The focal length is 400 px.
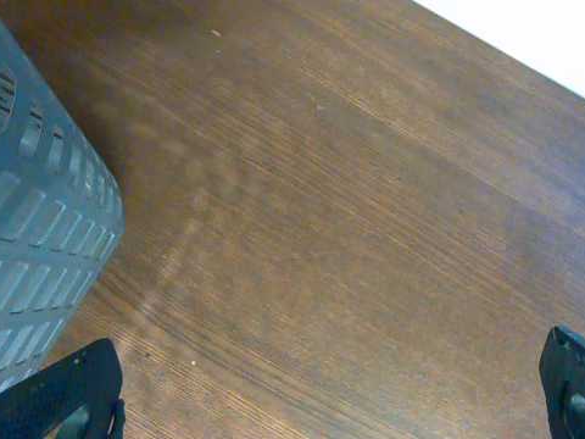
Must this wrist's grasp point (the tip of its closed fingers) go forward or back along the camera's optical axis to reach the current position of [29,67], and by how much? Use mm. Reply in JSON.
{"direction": "forward", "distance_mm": 84}

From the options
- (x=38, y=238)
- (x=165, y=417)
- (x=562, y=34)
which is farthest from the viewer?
(x=562, y=34)

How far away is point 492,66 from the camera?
0.409 meters

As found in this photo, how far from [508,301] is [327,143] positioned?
0.743 feet

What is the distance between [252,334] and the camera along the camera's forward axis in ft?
1.107

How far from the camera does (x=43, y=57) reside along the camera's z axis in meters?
0.386

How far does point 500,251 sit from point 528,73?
20.3 centimetres

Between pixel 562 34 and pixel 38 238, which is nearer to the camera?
pixel 38 238

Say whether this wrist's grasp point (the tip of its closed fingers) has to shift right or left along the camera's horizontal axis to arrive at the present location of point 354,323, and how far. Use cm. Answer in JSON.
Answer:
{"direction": "right", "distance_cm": 4.8}

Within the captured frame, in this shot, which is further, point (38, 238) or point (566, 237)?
point (566, 237)

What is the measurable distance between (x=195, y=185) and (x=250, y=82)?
117 millimetres

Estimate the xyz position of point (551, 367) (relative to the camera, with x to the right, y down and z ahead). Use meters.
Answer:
(0.056, 0.032, 0.081)

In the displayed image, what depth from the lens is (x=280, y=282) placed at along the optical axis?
0.349 m

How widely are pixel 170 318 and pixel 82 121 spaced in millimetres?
198

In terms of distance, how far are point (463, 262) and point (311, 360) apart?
0.545ft

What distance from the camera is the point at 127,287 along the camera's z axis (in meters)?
0.342

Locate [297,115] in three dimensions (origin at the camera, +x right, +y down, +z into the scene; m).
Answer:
(0.006, -0.101, 0.385)

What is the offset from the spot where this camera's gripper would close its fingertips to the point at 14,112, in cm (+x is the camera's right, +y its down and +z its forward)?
(-11.5, -7.6, 6.7)

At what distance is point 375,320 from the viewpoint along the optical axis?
1.131 feet

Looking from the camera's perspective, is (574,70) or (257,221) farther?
(574,70)

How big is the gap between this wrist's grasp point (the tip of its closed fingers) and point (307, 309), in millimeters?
253

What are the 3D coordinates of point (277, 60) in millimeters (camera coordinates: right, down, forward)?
(-15, -159, 398)

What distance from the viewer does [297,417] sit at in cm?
32.4

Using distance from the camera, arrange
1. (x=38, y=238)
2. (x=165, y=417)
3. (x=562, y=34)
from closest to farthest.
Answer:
(x=38, y=238), (x=165, y=417), (x=562, y=34)

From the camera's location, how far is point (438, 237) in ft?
1.194

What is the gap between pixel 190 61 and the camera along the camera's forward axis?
0.393m

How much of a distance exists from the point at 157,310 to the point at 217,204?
10.3cm
